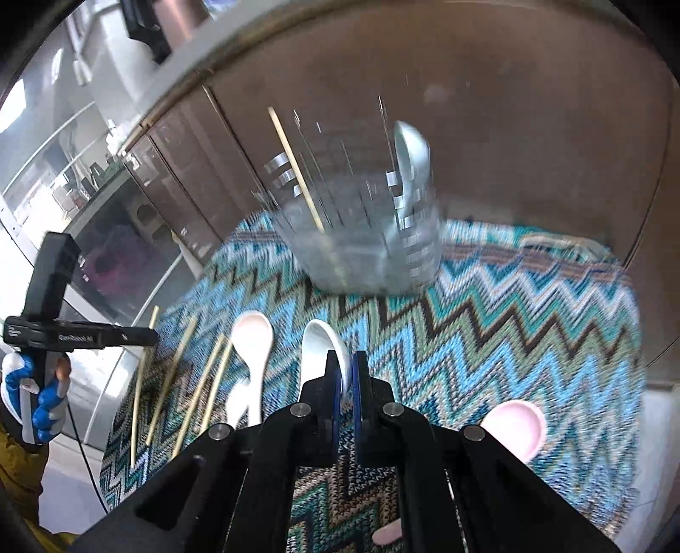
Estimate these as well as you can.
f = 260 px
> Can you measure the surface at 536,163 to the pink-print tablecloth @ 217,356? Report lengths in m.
The camera can't see the pink-print tablecloth from here.
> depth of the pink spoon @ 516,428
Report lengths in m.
around 0.136 m
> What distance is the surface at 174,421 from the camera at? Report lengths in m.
around 0.235 m
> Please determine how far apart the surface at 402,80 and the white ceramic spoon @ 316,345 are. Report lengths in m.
around 0.247 m
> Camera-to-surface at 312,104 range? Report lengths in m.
around 0.242 m
